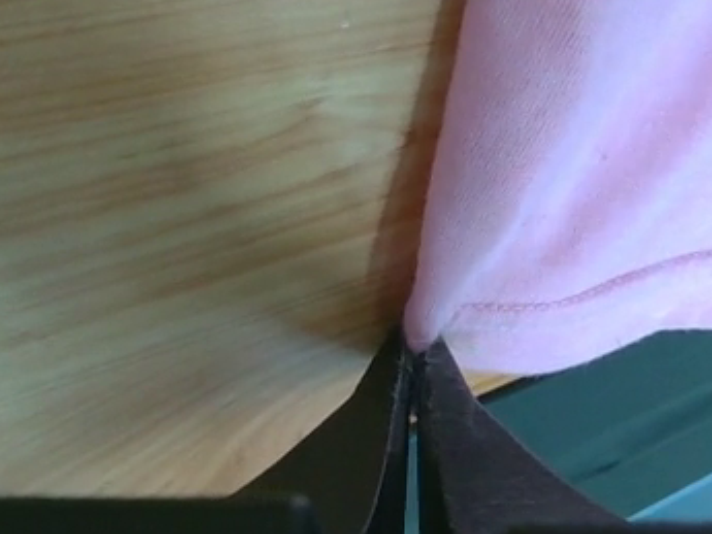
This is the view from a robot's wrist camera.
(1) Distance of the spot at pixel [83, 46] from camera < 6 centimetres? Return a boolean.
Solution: False
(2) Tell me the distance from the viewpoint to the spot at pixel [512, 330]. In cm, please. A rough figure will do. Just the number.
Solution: 15
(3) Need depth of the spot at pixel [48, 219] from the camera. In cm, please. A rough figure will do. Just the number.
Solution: 10
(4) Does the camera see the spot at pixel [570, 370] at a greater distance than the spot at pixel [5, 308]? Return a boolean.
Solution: True
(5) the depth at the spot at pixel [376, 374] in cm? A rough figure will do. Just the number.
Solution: 12
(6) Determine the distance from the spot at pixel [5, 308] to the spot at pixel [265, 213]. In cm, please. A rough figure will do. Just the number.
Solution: 3
